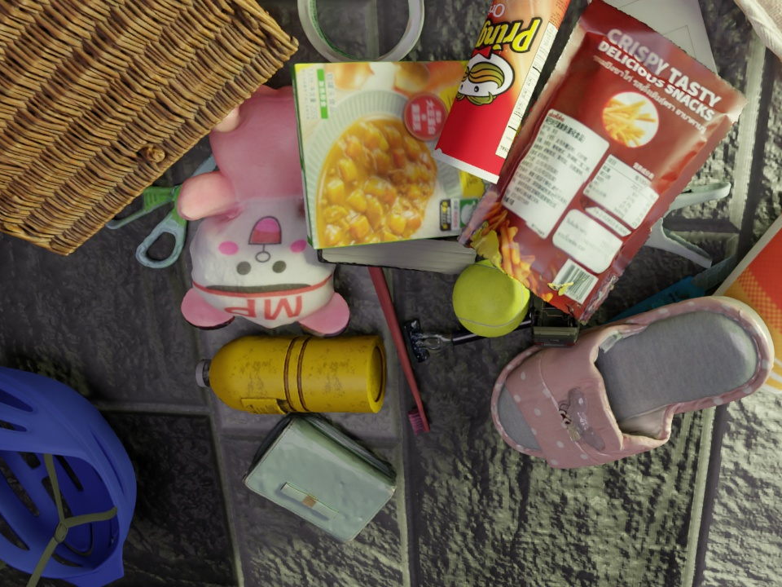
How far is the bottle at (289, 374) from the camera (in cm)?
67.4
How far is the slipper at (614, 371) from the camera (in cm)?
60.8
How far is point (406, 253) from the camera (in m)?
0.607
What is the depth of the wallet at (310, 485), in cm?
73.4
